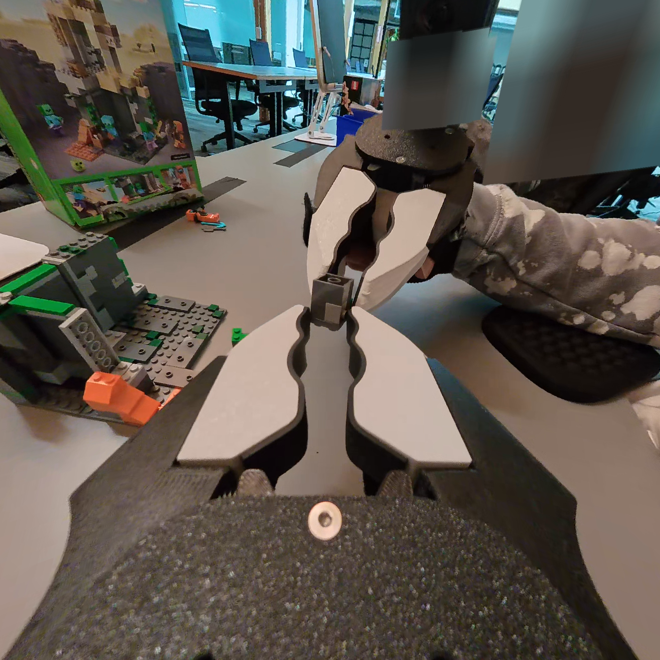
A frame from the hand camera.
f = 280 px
Quick one: depth of the spot at pixel 98,8? (in cm)
Answer:
approx. 29.4 cm
I want to know how far the spot at pixel 244,583 is from the camera. (in cm)
Answer:
approx. 4.2 cm
Which object has the greater depth, the spot at pixel 16,120 or the spot at pixel 538,459?
Answer:
the spot at pixel 16,120
Estimate the distance that separates the spot at pixel 244,583 and the spot at pixel 538,459. (in cm)
Answer:
approx. 24.2 cm
What's the distance from my viewpoint to the spot at pixel 600,510? (in cm)
Answer:
approx. 18.4 cm
If you stretched a string from the spot at pixel 648,331 straight to the spot at pixel 98,8, how long would it be? (in cm)
Answer:
approx. 65.7 cm
What depth would a depth sensor at the camera report for the spot at pixel 413,318? (in cm)
Answer:
approx. 31.1 cm
Could you estimate how far the spot at pixel 648,331 is from the camera? (in cm)
Answer:
approx. 27.4 cm
